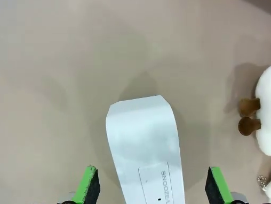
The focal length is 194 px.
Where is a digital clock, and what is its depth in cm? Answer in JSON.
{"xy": [142, 136], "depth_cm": 12.9}
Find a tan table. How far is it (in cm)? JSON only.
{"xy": [49, 71], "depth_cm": 17.5}
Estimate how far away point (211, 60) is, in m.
0.180
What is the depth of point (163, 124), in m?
0.129
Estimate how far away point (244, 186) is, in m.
0.235
